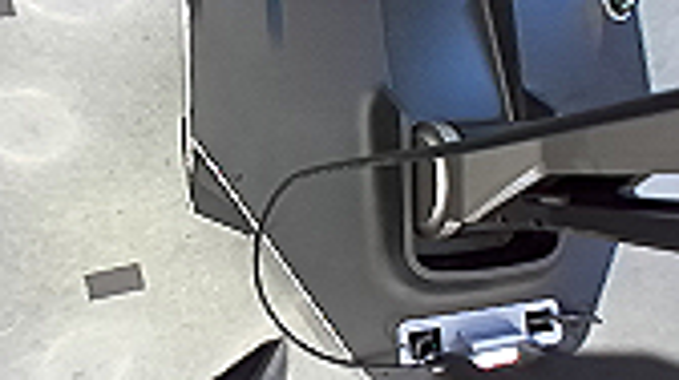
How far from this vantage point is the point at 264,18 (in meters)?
0.408

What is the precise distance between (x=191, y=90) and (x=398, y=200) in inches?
9.77

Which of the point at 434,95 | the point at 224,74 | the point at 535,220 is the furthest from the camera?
the point at 434,95

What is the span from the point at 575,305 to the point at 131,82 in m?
0.788

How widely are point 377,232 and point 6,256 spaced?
0.701m

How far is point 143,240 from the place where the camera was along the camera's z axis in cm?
66.7

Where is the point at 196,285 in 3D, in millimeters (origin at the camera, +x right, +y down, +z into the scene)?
(-268, 177, 685)

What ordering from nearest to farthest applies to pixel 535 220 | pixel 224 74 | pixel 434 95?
pixel 535 220, pixel 224 74, pixel 434 95

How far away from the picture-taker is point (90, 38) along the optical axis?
645 mm

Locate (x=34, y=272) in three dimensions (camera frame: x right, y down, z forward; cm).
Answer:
(-52.1, 14.2, 62.5)

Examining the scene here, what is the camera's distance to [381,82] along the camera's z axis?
429 mm

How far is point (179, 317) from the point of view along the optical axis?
2.226 ft

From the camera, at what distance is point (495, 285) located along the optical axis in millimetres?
448

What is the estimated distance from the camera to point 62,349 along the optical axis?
0.634 meters

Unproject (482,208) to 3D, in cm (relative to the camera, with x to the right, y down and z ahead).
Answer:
(12.5, 1.6, 32.0)

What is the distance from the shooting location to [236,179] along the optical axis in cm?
38.6

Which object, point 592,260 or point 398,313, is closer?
point 398,313

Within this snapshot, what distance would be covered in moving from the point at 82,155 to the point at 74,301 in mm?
253

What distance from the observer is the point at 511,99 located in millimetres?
504

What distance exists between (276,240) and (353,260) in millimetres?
86

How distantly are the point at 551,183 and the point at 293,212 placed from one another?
0.242 meters

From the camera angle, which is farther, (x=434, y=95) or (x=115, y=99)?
(x=115, y=99)

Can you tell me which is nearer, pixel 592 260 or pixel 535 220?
pixel 535 220
